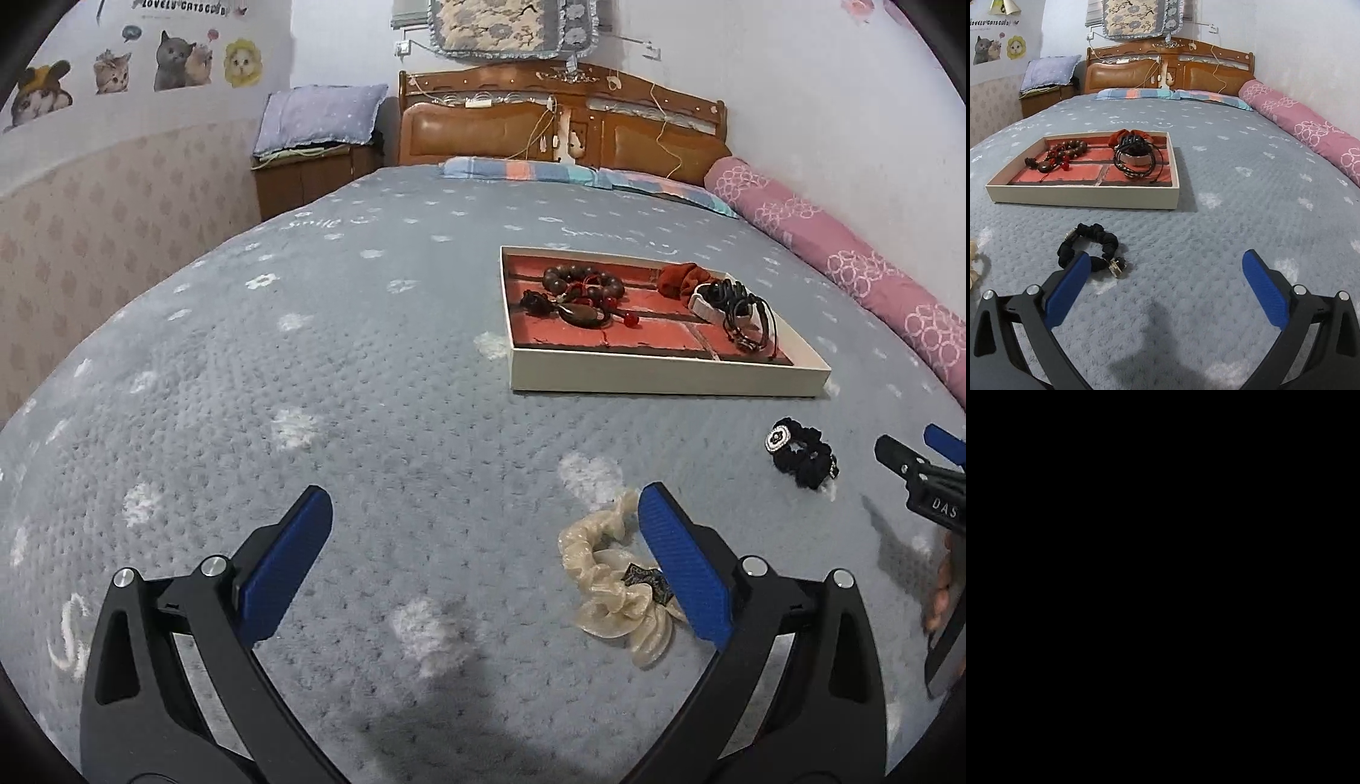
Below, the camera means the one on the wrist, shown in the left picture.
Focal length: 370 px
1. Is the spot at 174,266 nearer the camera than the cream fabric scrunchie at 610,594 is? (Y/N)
N
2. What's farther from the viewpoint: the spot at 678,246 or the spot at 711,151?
spot at 711,151
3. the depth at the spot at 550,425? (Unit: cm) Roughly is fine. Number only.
24
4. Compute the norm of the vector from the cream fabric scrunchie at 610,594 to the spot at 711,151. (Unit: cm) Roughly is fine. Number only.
216
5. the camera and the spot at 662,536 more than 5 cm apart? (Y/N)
Y
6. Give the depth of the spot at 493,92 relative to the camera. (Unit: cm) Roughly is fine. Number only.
149
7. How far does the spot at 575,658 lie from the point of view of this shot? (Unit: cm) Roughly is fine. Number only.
12
